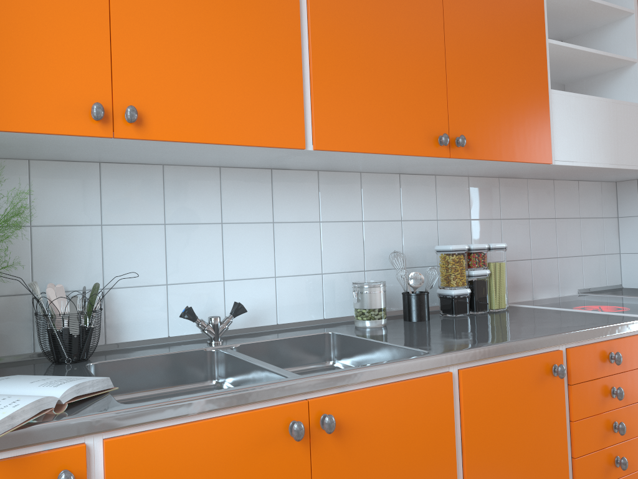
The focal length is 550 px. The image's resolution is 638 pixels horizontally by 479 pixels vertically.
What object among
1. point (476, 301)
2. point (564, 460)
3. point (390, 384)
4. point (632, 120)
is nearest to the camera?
point (390, 384)

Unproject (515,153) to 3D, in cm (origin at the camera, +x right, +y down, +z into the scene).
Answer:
(76, -28, 197)

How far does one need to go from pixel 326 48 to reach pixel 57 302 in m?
1.04

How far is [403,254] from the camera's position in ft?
7.10

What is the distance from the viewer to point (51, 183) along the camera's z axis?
61.2 inches

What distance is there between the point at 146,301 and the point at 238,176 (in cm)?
50

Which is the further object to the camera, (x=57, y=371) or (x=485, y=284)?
(x=485, y=284)

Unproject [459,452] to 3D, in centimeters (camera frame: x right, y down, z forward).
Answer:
(39, 55, 138)

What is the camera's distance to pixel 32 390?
1008mm

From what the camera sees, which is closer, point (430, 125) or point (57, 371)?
point (57, 371)

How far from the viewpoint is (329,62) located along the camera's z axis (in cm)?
160

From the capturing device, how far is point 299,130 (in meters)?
1.54

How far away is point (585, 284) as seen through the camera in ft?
8.90

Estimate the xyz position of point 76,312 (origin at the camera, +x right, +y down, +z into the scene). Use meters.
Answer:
(-0.62, 0.22, 1.52)

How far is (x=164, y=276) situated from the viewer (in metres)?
1.70

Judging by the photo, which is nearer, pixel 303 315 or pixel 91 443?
pixel 91 443

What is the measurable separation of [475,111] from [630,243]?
4.92 feet

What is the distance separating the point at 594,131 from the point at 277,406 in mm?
1815

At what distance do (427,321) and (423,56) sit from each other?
2.91 ft

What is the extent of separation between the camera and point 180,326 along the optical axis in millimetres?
1717

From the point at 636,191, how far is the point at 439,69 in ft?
5.26

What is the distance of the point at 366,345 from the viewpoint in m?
1.62

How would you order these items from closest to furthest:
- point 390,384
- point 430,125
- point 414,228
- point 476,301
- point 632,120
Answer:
point 390,384 → point 430,125 → point 476,301 → point 414,228 → point 632,120
